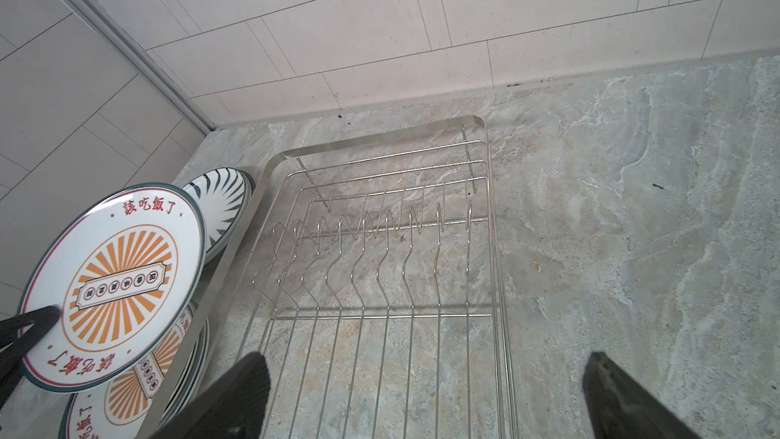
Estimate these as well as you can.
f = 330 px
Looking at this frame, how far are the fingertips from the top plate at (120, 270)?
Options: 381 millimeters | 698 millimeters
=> 381 millimeters
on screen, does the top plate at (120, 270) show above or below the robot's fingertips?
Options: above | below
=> above
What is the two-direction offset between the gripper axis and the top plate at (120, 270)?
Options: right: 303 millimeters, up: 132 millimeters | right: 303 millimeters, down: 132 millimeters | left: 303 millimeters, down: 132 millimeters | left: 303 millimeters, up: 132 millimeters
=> left: 303 millimeters, down: 132 millimeters
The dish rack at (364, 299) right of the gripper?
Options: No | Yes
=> No
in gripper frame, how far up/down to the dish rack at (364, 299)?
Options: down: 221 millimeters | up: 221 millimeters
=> down: 221 millimeters
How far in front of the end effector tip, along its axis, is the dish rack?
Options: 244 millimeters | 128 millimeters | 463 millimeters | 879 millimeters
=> 244 millimeters
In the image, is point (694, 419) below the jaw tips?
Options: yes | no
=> yes
